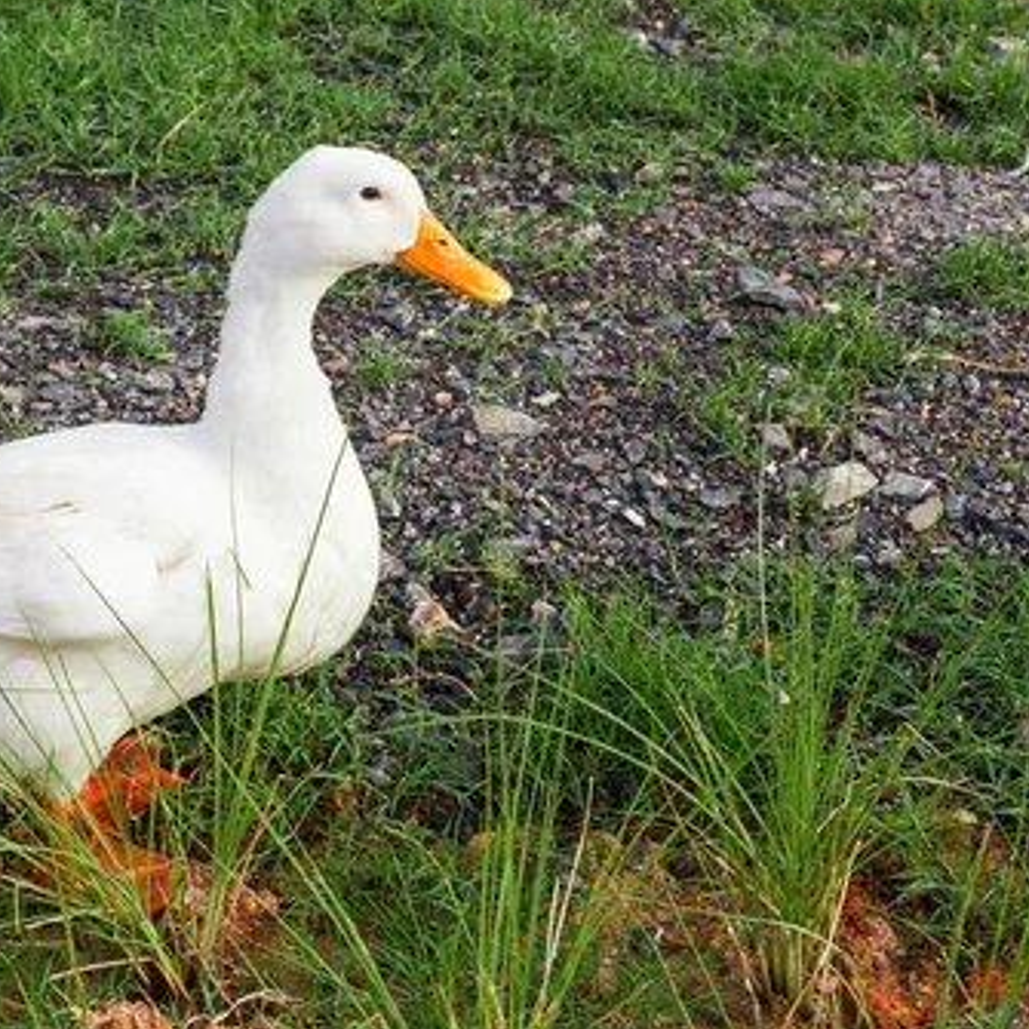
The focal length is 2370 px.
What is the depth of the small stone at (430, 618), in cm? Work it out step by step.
Opposite edges: (406, 626), (459, 626)
Physical size: about 9.4 cm
Apparent size = 459 - 406 = 53 px
Depth = focal length * physical size / apparent size = 2370 * 9.4 / 53 = 420.3 cm
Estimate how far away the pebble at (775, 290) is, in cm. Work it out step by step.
Opposite edges: (735, 278), (806, 305)
Physical size: about 16.4 cm
Apparent size = sqrt((806 - 735)^2 + (305 - 278)^2) = 76 px
Depth = focal length * physical size / apparent size = 2370 * 16.4 / 76 = 511.4 cm
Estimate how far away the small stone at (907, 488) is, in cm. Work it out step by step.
Opposite edges: (881, 481), (934, 493)
Physical size: about 10.4 cm
Apparent size = sqrt((934 - 881)^2 + (493 - 481)^2) = 54 px
Depth = focal length * physical size / apparent size = 2370 * 10.4 / 54 = 456.4 cm
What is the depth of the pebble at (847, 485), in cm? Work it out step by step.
Opposite edges: (817, 499), (877, 477)
Physical size: about 12.1 cm
Apparent size = sqrt((877 - 817)^2 + (499 - 477)^2) = 64 px
Depth = focal length * physical size / apparent size = 2370 * 12.1 / 64 = 448.1 cm
